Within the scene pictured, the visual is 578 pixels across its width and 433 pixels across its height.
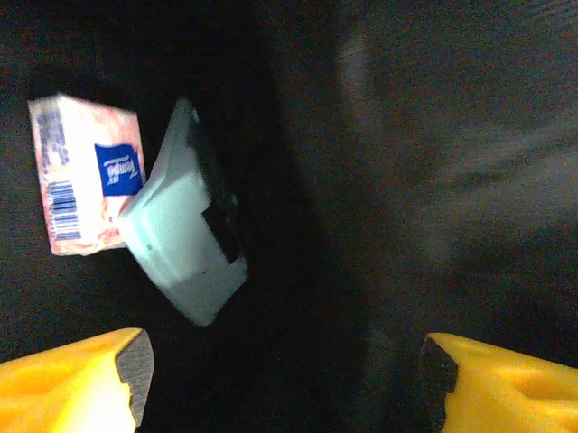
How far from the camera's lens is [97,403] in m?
0.07

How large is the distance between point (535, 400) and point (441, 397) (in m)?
0.03

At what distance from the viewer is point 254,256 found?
27.8 cm

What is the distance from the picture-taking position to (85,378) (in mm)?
66

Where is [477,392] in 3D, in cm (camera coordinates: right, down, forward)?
(3.8, 3.4, 6.9)

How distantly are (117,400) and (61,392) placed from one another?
19 mm

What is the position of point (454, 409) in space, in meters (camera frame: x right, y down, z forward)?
(0.038, 0.042, 0.077)

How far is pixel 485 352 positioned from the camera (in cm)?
7.8

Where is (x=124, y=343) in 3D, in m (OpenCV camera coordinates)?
(-0.036, 0.028, 0.081)

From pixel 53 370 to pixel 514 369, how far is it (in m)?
0.09

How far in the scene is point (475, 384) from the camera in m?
0.07

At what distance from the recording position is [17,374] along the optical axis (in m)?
0.07

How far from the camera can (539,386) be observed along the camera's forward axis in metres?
0.07

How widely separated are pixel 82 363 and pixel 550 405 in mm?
86

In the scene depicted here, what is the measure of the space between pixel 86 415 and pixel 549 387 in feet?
0.29

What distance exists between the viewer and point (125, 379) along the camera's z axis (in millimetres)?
81

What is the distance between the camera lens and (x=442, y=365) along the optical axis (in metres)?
0.08
